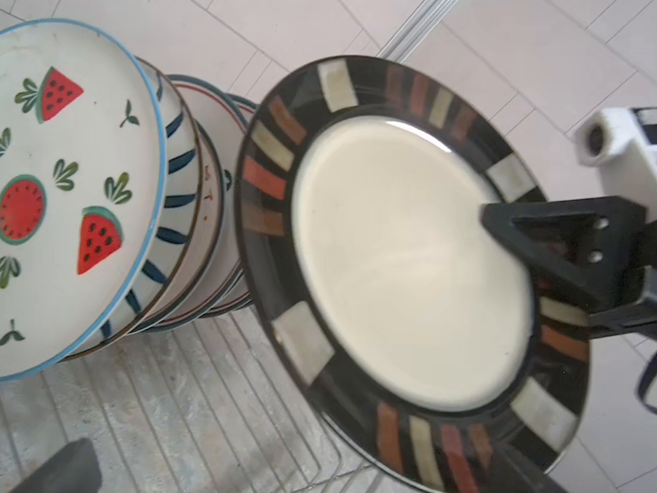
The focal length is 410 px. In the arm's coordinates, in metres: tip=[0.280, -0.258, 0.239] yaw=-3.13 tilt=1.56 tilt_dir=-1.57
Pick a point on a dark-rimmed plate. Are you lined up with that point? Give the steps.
Dark-rimmed plate: pixel (413, 265)
Going straight down, the gripper lands: below the picture
Error right in the picture ~ 0.079 m
Error up in the picture ~ 0.135 m
Picture right, in the arm's axes = (cos(yaw), sin(yaw)) = (cos(-3.13), sin(-3.13)) = (-1.000, -0.012)
Picture up, in the arm's axes = (-sin(yaw), cos(yaw)) = (0.012, -1.000)
Move = error right * picture right + error up * picture up = 0.079 * (-1.000, -0.012) + 0.135 * (0.012, -1.000) = (-0.077, -0.136) m
Goal = tip + move = (0.280, -0.258) + (-0.077, -0.136) = (0.203, -0.394) m
Distance to move = sqrt((-0.077)**2 + (-0.136)**2) = 0.156 m
Lined up (within 0.02 m)? 0.156 >= 0.02, so no
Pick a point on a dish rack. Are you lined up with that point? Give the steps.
Dish rack: pixel (167, 441)
Going straight down, the gripper lands: below the picture
Error right in the picture ~ 0.065 m
Error up in the picture ~ 0.167 m
Picture right, in the arm's axes = (cos(yaw), sin(yaw)) = (cos(-3.13), sin(-3.13)) = (-1.000, -0.012)
Picture up, in the arm's axes = (-sin(yaw), cos(yaw)) = (0.012, -1.000)
Move = error right * picture right + error up * picture up = 0.065 * (-1.000, -0.012) + 0.167 * (0.012, -1.000) = (-0.063, -0.168) m
Goal = tip + move = (0.280, -0.258) + (-0.063, -0.168) = (0.217, -0.426) m
Distance to move = sqrt((-0.063)**2 + (-0.168)**2) = 0.179 m
Lined up (within 0.02 m)? 0.179 >= 0.02, so no
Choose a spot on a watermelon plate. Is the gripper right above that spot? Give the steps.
Watermelon plate: pixel (25, 201)
Going straight down, the gripper lands: below the picture
Error right in the picture ~ -0.111 m
Error up in the picture ~ 0.177 m
Picture right, in the arm's axes = (cos(yaw), sin(yaw)) = (cos(-3.13), sin(-3.13)) = (-1.000, -0.012)
Picture up, in the arm's axes = (-sin(yaw), cos(yaw)) = (0.012, -1.000)
Move = error right * picture right + error up * picture up = -0.111 * (-1.000, -0.012) + 0.177 * (0.012, -1.000) = (0.113, -0.176) m
Goal = tip + move = (0.280, -0.258) + (0.113, -0.176) = (0.393, -0.434) m
Distance to move = sqrt(0.113**2 + (-0.176)**2) = 0.209 m
Lined up (within 0.02 m)? 0.209 >= 0.02, so no
